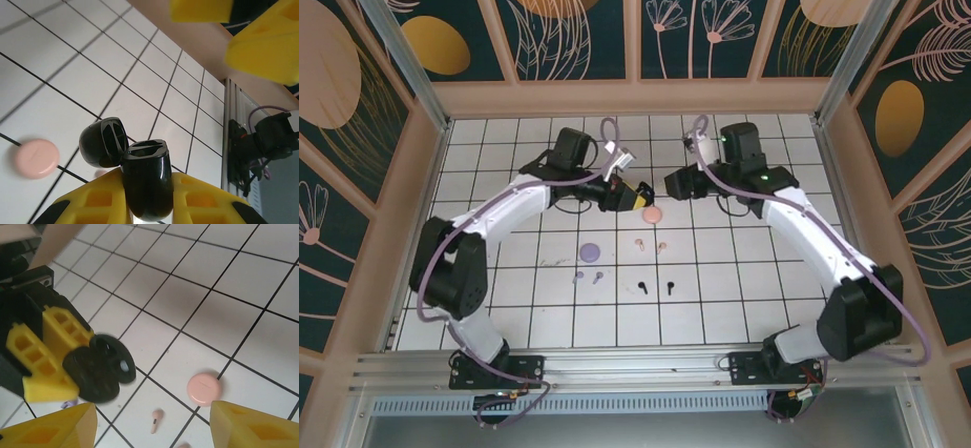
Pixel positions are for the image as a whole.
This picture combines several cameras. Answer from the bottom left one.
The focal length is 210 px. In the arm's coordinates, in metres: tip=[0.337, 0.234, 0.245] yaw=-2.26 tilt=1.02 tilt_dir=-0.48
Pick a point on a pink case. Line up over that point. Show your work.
Pink case: pixel (205, 389)
Going straight down, the gripper lands at: (210, 440)
Offset right in the picture ~ 0.006 m (as if seen from straight overhead; perspective puts the point's pixel left of the landing spot)
Offset up in the picture ~ 0.066 m
Picture right, in the arm's axes = (cos(yaw), sin(yaw)) = (cos(-2.26), sin(-2.26)) = (-0.636, -0.772)
Picture up, in the arm's axes = (-sin(yaw), cos(yaw)) = (0.772, -0.636)
Move = offset right * picture right + offset up * picture up = 0.006 * (-0.636, -0.772) + 0.066 * (0.772, -0.636) = (0.047, -0.047) m
Goal = tip + move = (0.337, 0.234) + (0.047, -0.047) = (0.384, 0.187) m
Length of the move = sqrt(0.047**2 + (-0.047)**2) = 0.066 m
Already lined up (within 0.02 m)? 0.066 >= 0.02, so no
